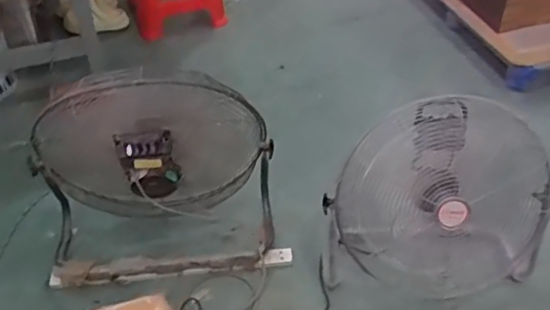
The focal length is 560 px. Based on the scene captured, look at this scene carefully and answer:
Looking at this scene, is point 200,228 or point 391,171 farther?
point 200,228

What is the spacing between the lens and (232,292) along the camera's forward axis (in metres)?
1.38

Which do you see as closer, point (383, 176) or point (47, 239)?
point (383, 176)

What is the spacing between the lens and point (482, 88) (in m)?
2.01

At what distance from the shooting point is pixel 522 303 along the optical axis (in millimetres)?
1301

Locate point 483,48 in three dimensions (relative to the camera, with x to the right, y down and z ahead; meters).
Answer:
(0.761, -0.389, 2.045)

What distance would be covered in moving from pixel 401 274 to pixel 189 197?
1.845ft

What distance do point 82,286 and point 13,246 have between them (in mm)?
235

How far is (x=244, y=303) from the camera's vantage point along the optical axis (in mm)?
1364

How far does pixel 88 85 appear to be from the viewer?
3.829ft

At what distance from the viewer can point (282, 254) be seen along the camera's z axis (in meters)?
1.44

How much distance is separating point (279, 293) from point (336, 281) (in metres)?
0.15

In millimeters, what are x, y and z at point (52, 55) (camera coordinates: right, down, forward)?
(-689, -308, 1714)

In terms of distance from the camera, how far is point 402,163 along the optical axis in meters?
1.18

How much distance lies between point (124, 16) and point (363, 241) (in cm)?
131.3

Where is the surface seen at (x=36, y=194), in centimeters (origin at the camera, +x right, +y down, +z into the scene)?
(-69.7, 11.4, 162.1)

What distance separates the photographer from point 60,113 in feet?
4.03

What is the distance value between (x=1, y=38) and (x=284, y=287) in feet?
3.94

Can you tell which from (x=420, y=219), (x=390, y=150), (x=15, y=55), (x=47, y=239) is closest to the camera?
(x=390, y=150)

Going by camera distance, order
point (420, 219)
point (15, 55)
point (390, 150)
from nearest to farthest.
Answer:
point (390, 150) < point (420, 219) < point (15, 55)

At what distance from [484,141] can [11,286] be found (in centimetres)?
118.1

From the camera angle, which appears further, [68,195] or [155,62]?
[155,62]

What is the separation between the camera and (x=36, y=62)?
1738 mm
